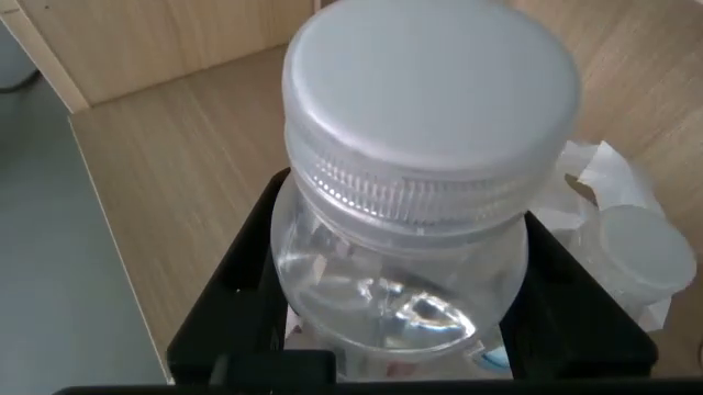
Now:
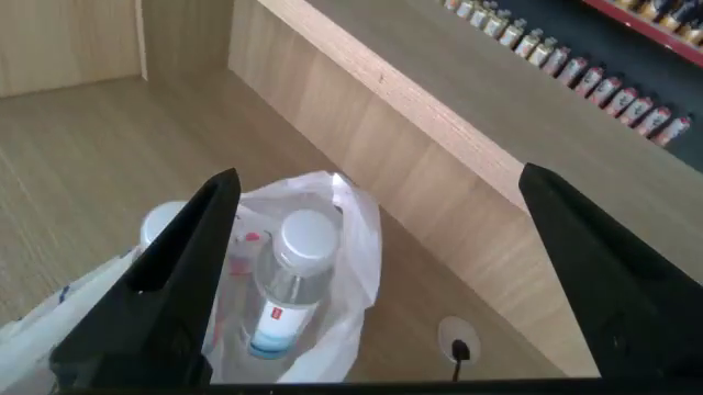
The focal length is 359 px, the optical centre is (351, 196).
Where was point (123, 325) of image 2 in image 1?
on the gripper
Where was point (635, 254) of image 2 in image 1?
on the gripper
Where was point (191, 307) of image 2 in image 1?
on the gripper
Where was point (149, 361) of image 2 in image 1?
on the gripper
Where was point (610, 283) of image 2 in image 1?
on the gripper
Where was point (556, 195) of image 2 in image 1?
on the gripper
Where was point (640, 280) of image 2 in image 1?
on the gripper
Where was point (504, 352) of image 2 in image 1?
out of view
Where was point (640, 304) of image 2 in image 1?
on the gripper
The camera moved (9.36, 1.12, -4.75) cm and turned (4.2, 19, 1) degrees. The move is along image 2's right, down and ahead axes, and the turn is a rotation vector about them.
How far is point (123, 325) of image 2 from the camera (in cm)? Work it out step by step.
Same point in image 1: it moves with the camera, so can't triangulate
Depth ≈ 6.6 cm
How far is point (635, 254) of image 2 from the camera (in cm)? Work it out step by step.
Same point in image 1: it moves with the camera, so can't triangulate
Depth ≈ 8.0 cm
